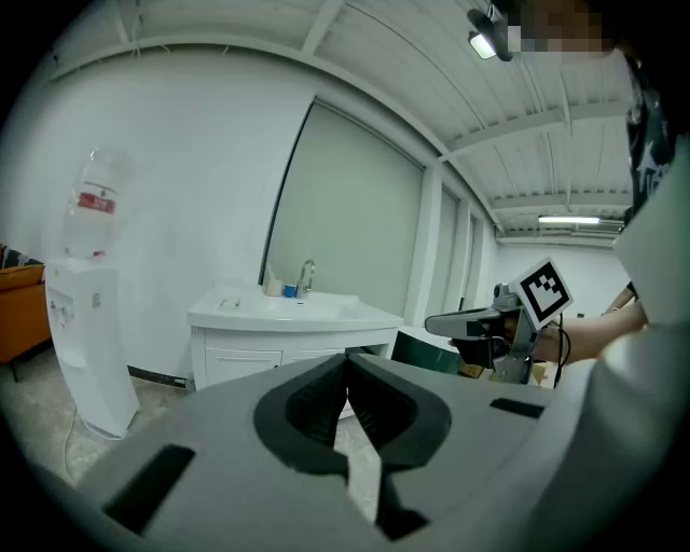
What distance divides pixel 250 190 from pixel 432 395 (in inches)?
46.71

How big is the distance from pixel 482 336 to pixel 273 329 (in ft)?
1.946

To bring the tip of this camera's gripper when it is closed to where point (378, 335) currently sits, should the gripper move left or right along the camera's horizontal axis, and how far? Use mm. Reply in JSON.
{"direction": "right", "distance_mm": 172}

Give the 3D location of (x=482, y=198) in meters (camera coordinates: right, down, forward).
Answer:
(2.499, -1.410, 2.298)

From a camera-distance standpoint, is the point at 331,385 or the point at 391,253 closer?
the point at 331,385

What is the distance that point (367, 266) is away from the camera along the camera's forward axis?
5.046 ft

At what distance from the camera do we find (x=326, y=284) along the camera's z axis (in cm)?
134.2

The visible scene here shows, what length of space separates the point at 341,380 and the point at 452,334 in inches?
6.96

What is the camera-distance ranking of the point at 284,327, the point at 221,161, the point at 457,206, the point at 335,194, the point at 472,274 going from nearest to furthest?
the point at 284,327 → the point at 221,161 → the point at 335,194 → the point at 457,206 → the point at 472,274

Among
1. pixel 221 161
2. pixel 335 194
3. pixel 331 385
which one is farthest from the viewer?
pixel 335 194

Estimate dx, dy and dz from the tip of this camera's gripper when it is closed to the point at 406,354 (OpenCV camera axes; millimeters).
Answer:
(450, 536, 999)

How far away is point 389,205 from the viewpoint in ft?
5.359

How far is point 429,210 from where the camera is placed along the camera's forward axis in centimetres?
180.3

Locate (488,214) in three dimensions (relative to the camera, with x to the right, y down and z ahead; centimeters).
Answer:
(319.1, -138.1, 281.2)

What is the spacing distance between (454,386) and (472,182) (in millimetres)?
3187

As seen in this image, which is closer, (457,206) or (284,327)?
(284,327)

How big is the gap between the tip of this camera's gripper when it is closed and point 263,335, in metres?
0.570

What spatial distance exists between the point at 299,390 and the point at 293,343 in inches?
24.71

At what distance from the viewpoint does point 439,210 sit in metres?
1.866

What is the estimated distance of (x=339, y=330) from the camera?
0.698m

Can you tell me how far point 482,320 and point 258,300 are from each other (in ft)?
3.134

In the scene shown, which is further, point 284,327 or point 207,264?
point 207,264

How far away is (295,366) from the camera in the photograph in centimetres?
8.7

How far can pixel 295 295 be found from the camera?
102.1cm

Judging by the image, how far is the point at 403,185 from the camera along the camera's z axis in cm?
173.5

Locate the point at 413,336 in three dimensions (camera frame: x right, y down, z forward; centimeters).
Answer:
(49.5, 45.0, 110.3)

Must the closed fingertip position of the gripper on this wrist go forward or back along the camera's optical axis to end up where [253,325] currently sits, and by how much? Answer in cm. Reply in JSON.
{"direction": "forward", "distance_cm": 40.0}
